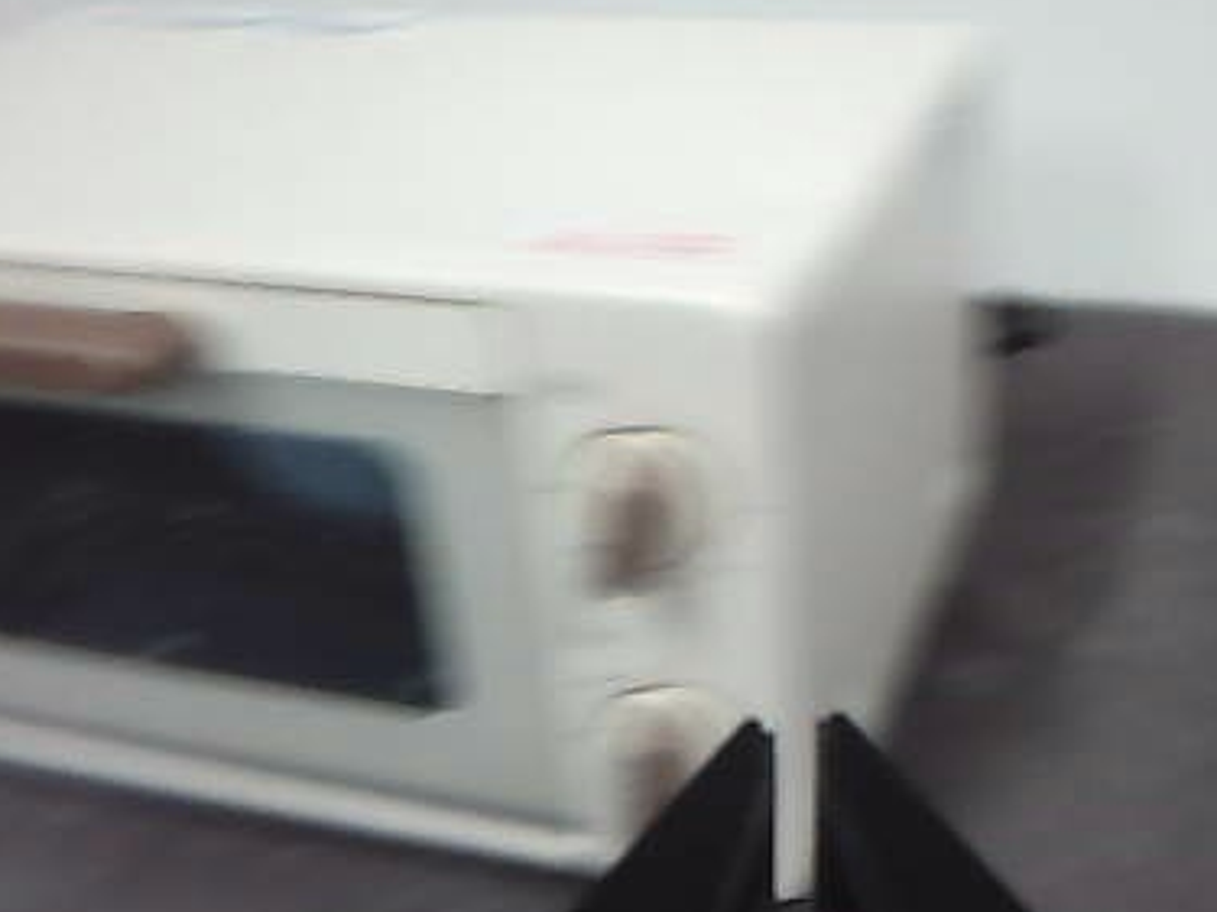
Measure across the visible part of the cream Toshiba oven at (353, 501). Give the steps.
True size ≈ 27.5 cm
Endpoints: (348, 824), (362, 16)
Apparent size = √((362 − 348)² + (824 − 16)²) = 808 px
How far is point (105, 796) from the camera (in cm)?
48.5
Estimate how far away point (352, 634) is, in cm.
40.3
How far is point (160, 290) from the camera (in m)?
0.355
